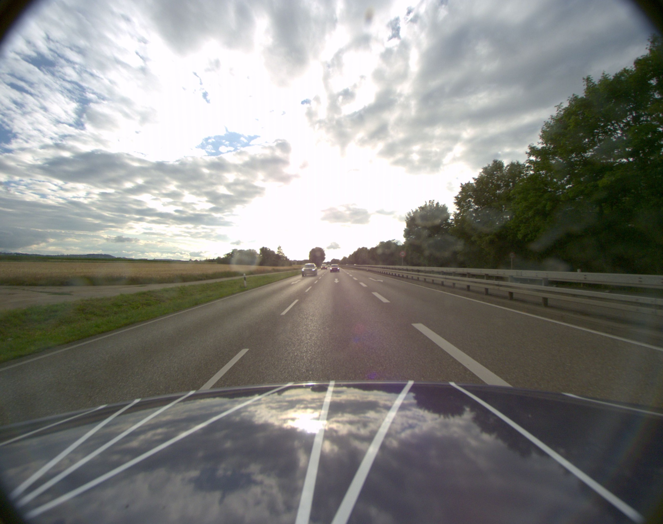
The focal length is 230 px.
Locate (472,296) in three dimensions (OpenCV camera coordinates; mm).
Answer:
(5812, 1345, 9692)

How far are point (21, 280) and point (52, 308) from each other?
498 inches

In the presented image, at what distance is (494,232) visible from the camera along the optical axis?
23520 mm

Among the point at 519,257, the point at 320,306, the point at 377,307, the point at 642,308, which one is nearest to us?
the point at 642,308

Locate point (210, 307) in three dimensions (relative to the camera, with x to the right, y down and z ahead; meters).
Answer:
(-5.05, 1.77, 9.64)

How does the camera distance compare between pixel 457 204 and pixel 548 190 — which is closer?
pixel 548 190

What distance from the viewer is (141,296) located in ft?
40.7

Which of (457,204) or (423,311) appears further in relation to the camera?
(457,204)

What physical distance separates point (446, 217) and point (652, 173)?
2580 cm

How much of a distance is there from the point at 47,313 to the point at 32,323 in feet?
3.58

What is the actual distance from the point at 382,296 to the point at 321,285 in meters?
6.89

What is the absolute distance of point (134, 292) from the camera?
1436 cm

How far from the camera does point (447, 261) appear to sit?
39.0 m

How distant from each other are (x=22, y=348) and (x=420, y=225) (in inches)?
1767

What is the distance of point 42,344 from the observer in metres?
5.36

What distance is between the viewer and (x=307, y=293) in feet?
43.5

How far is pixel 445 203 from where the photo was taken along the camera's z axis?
43565mm

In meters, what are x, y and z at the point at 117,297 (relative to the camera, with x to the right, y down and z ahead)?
(-11.70, 1.76, 12.62)

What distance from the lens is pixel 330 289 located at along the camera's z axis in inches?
579

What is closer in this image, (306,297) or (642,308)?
(642,308)

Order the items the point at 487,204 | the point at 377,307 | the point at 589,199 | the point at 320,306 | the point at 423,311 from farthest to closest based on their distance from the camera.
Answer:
the point at 487,204 > the point at 589,199 > the point at 320,306 > the point at 377,307 > the point at 423,311

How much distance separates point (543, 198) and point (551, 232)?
8.55 ft

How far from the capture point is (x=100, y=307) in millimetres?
9761
